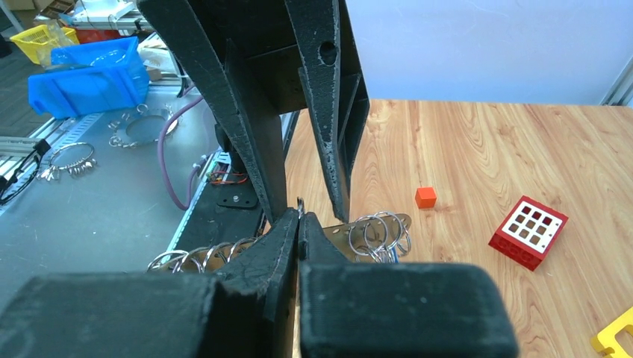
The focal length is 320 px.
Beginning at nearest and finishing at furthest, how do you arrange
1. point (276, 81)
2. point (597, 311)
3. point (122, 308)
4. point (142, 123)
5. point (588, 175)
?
point (122, 308), point (276, 81), point (597, 311), point (588, 175), point (142, 123)

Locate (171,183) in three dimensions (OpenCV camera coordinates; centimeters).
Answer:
(-26.4, 1.2, 59.3)

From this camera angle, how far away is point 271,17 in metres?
0.145

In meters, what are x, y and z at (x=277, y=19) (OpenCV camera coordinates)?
(-0.017, -0.072, 0.146)

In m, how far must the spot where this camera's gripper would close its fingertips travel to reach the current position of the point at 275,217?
0.019

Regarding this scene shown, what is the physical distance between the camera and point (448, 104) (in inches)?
28.52

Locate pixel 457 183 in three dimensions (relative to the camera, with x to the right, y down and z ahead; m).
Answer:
(0.252, 0.010, 0.557)

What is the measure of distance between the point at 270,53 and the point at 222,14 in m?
0.030

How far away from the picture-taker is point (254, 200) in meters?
0.549

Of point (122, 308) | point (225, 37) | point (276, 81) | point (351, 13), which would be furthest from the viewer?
point (351, 13)

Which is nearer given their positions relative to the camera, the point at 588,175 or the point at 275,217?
the point at 275,217

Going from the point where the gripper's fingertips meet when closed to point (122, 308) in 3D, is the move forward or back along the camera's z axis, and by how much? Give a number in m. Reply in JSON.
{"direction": "back", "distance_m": 0.117}

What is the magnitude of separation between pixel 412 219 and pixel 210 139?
0.439 m

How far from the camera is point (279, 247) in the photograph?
9.6cm

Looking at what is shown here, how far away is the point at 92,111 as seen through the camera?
2.557 feet

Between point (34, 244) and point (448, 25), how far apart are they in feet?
2.837

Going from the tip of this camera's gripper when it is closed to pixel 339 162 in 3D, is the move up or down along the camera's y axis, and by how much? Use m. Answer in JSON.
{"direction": "up", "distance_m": 0.025}

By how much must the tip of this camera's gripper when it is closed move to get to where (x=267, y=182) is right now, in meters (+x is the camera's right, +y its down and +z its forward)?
(-0.017, -0.015, 0.011)

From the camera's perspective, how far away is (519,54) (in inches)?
27.07

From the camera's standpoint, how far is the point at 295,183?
1.905 feet

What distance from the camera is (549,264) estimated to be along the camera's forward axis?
0.442 metres

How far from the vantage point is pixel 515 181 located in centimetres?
55.3

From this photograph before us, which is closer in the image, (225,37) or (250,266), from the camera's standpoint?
(250,266)

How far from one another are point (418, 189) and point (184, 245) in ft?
1.250

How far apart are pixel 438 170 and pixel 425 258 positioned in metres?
0.188
